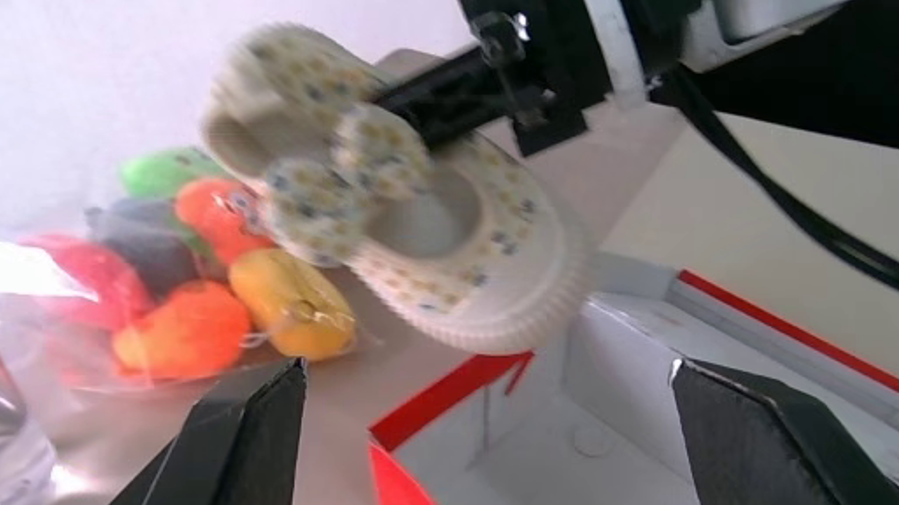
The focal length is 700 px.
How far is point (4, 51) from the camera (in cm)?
54.1
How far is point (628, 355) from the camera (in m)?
0.333
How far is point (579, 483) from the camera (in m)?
0.345
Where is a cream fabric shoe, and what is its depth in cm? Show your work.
Position in the image: (453, 234)
Edges: (215, 84), (572, 314)
Size in pixels = sqrt((572 - 215)^2 + (314 - 84)^2) = 425 px
Actual size: about 14.8 cm
Depth = focal length * actual size / size in pixels = 700 * 14.8 / 425 = 24.4 cm
